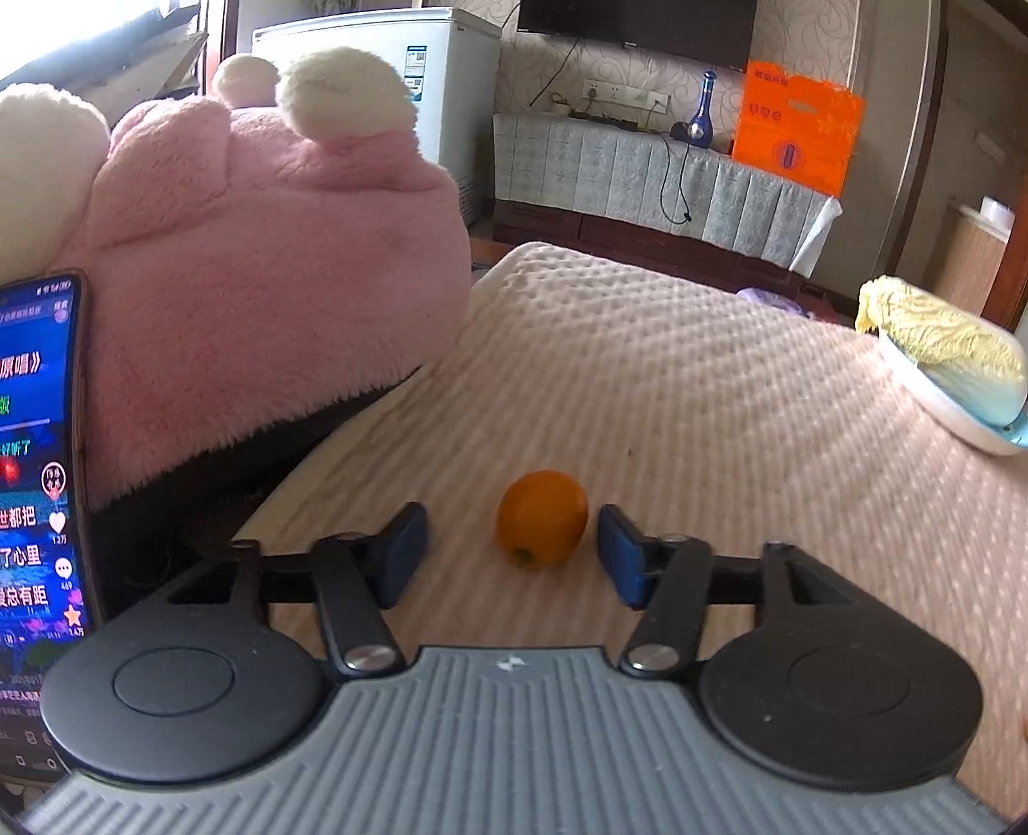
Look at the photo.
Could you tell me how far apart the orange at <544, 511> and the pink plush toy at <273, 262> really are?
A) 431 mm B) 122 mm C) 65 mm D) 229 mm
Answer: B
How wide is the orange at <544, 511>, for grasping purposes?
A) 30 mm B) 43 mm
Answer: A
From the camera, how far is the pink plush toy at <273, 262>?
A) 142 mm B) 76 mm
Answer: A
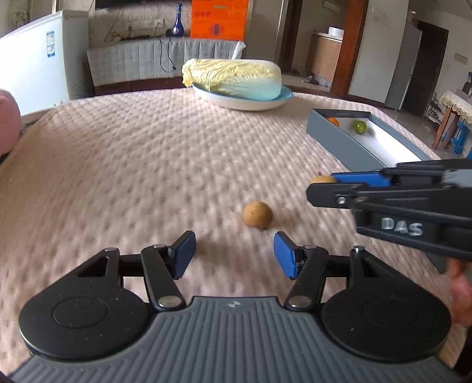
Could you tell me how far apart the box at <215, 19> and the small brown fruit at <258, 214> really are?
A) 3316 mm B) 1637 mm
Answer: B
How wide is the small brown fruit at <258, 214>, for grasping purposes?
Answer: 26 mm
From the camera, how far is the box at <215, 19>?
A) 4039 mm B) 2254 mm C) 702 mm D) 1257 mm
Answer: D
